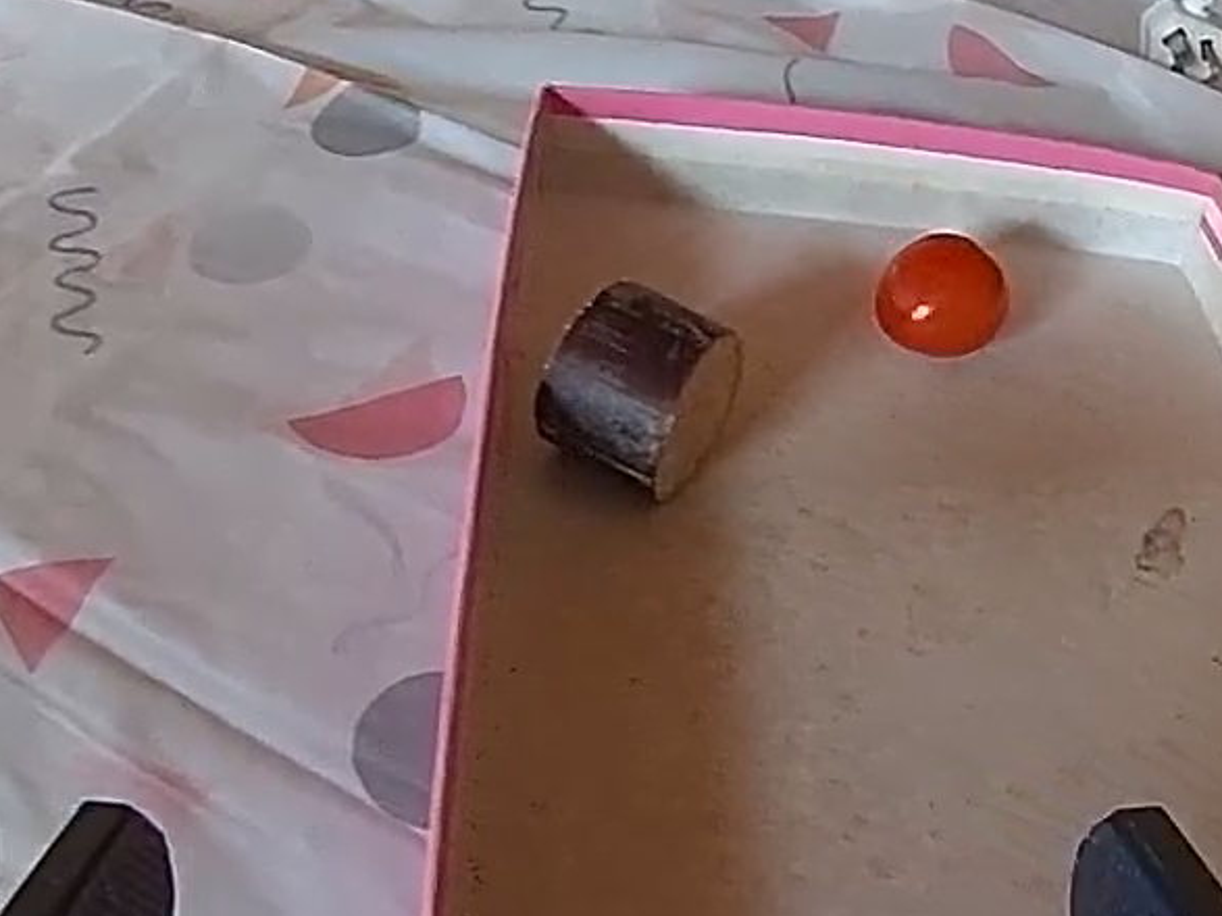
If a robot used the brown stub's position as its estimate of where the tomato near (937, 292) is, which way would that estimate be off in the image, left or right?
left
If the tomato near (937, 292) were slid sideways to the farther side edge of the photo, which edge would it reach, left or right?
left
